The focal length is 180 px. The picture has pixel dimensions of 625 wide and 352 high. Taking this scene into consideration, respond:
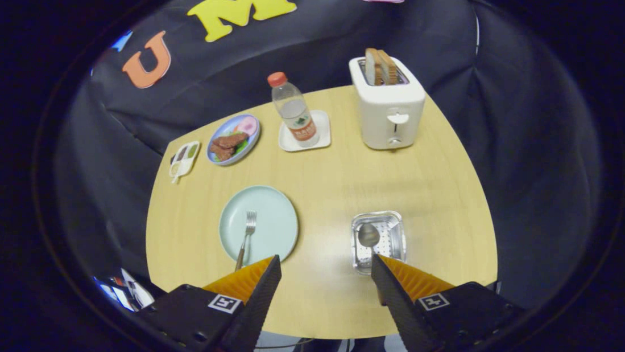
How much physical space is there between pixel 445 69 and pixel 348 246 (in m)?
0.853

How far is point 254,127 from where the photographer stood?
545 mm

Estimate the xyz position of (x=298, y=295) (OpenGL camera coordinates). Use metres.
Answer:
(-0.033, -0.265, -0.284)

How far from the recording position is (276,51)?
488 mm

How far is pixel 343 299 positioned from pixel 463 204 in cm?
33.0

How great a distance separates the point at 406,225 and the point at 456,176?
0.182m

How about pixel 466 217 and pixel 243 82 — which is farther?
pixel 243 82

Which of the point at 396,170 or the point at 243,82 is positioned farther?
the point at 243,82

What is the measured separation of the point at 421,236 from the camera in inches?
11.29

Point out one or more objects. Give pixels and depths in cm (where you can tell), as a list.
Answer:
- silver fork (248, 232): 37.6 cm
- wire cutlery holder (395, 238)
- water bottle (294, 111)
- pale green plate (277, 213): 38.4 cm
- small sauce dish (185, 159): 57.1 cm
- white toaster (388, 107): 28.0 cm

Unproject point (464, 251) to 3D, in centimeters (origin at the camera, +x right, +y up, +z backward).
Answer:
(29.8, -17.4, -23.7)

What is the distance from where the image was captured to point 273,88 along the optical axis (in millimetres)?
296

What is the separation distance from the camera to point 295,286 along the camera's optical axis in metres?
0.296

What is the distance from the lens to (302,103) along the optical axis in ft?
1.132

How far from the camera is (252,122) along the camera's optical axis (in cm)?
55.6

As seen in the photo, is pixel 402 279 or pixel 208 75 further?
pixel 208 75

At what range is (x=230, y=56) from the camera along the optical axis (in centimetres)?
47.4

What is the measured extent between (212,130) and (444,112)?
1.112m
